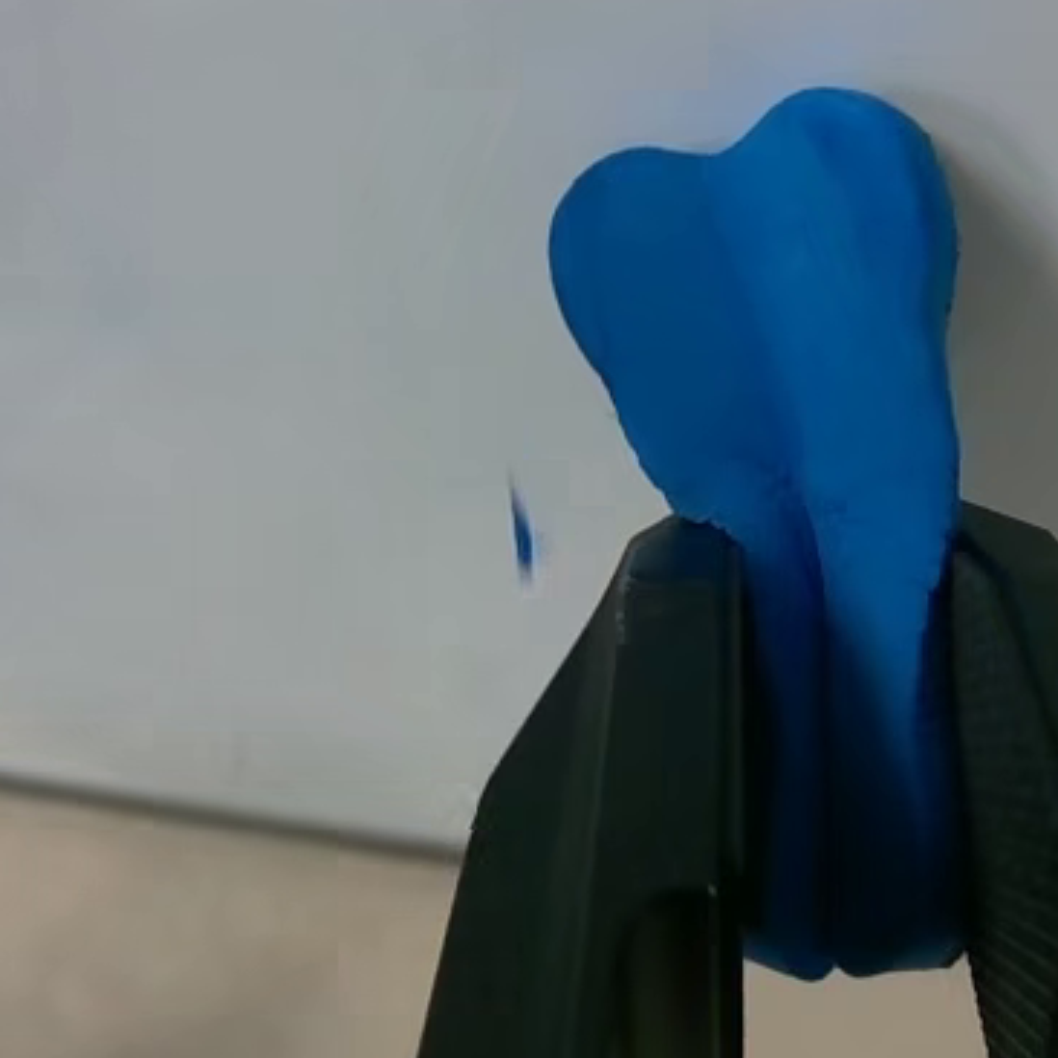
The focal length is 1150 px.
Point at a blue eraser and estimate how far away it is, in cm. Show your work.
Pixel: (755, 290)
Edges: (725, 151), (959, 947)
Size in the image = sqrt((959 - 725)**2 + (947 - 151)**2) = 830 px
True size ~ 6.4 cm
Depth = focal length * true size / size in the image = 1150 * 6.4 / 830 = 8.9 cm
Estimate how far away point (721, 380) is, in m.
0.092
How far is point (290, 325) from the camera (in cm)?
12.3
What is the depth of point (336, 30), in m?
0.104
